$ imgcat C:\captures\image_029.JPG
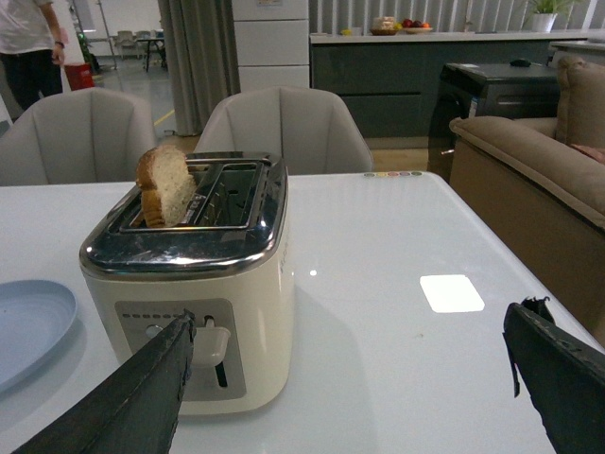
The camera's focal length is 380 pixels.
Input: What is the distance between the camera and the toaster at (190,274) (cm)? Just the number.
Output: 25.3
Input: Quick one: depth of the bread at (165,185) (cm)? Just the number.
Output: 34.5
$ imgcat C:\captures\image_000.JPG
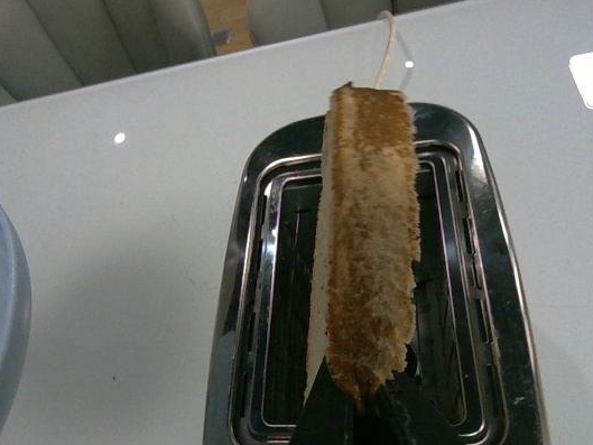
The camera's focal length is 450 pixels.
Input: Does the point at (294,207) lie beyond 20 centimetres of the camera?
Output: Yes
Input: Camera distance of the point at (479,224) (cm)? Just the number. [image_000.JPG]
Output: 22.7
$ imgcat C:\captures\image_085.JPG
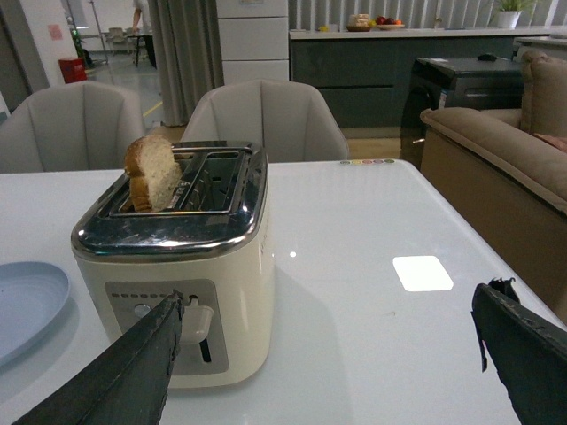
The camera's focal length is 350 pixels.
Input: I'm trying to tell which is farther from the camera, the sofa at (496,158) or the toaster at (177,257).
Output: sofa
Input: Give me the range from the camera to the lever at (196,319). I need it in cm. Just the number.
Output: 25.7
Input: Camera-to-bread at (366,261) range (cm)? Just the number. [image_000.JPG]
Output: 8.8
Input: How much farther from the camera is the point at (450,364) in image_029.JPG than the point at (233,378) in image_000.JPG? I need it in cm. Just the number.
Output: 19.4
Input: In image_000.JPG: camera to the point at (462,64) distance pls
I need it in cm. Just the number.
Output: 55.6
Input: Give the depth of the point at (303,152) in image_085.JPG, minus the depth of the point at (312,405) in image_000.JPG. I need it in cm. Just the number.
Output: 96.6
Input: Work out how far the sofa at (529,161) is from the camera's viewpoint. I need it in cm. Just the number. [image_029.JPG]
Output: 118.2
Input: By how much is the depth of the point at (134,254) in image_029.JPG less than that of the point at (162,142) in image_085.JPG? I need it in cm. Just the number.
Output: 11.7
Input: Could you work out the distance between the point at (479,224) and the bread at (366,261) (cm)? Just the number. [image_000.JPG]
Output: 16.1
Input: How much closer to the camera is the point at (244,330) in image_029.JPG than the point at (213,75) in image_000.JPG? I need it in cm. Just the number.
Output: 39.3
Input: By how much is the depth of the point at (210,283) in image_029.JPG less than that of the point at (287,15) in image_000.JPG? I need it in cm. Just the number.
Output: 50.1
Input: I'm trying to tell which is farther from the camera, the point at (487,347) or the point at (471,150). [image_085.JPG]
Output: point at (471,150)
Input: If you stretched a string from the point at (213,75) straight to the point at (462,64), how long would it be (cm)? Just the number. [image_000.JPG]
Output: 35.0
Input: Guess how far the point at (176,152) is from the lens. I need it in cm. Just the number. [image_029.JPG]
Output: 37.9
